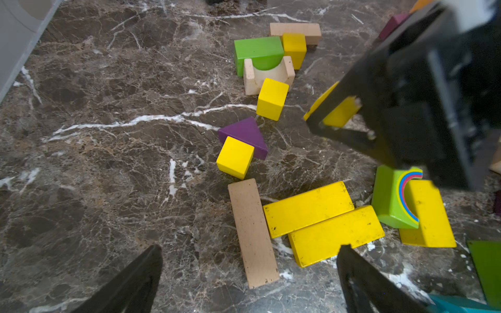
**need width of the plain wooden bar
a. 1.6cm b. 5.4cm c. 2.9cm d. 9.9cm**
c. 2.9cm

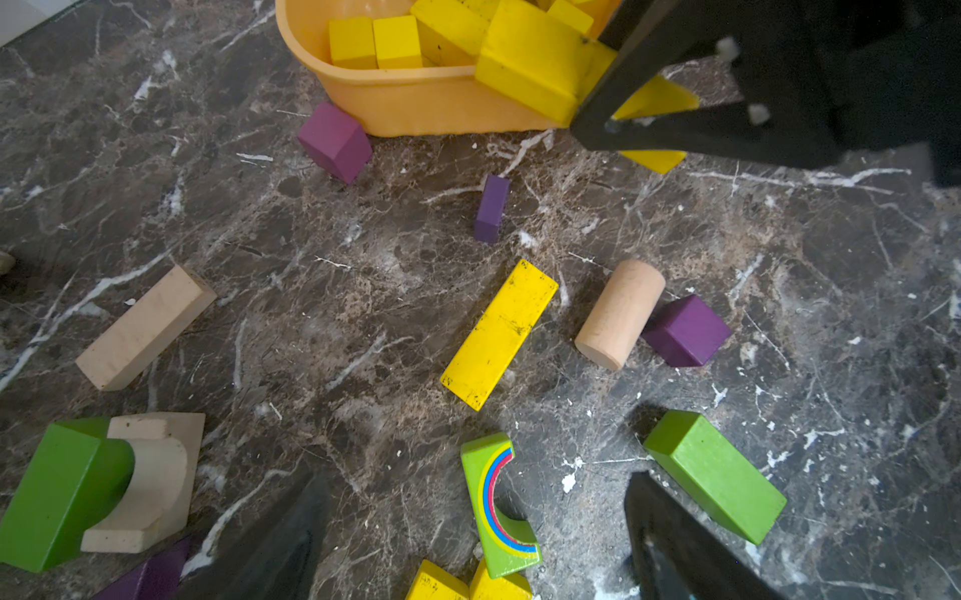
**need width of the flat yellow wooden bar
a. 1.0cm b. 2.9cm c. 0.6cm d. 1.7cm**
b. 2.9cm

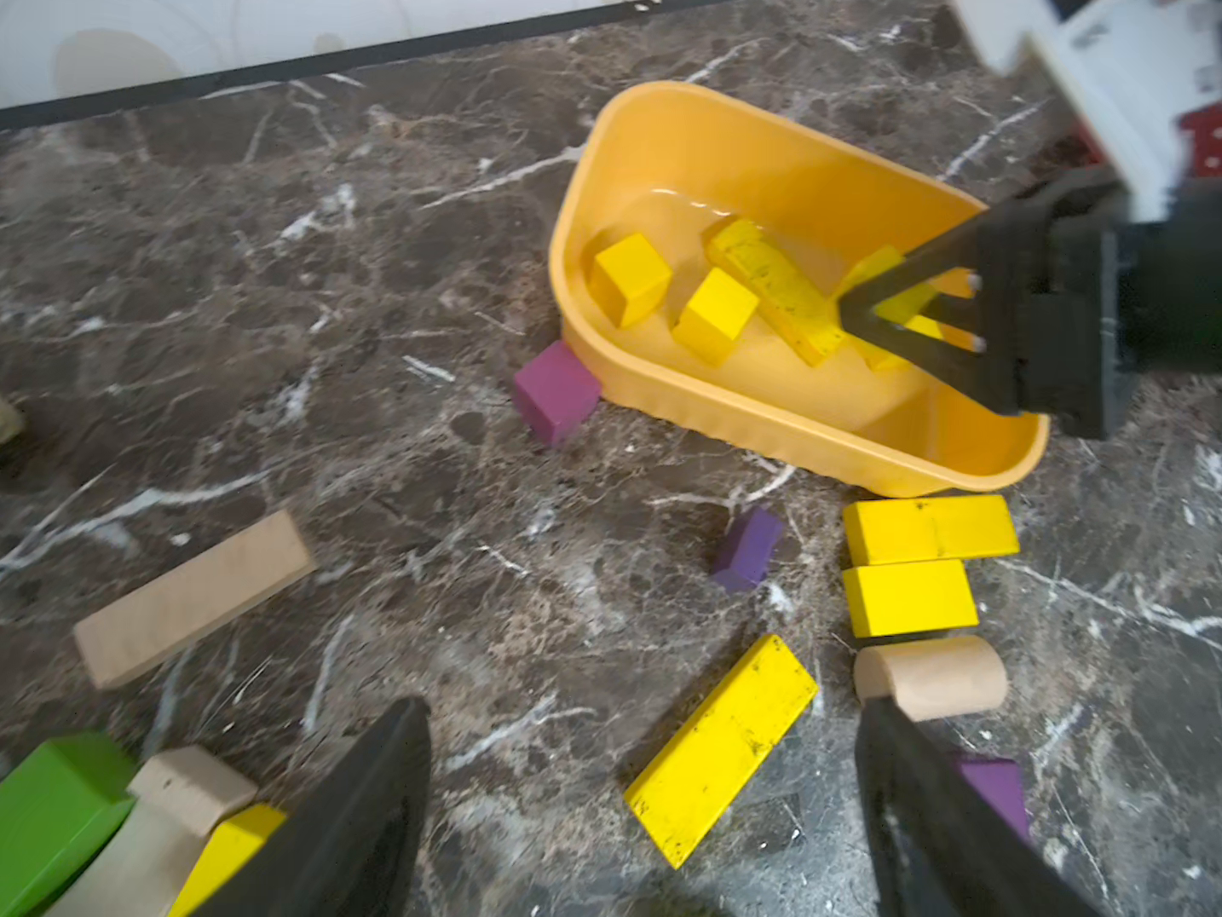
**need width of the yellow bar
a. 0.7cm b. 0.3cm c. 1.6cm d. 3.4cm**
d. 3.4cm

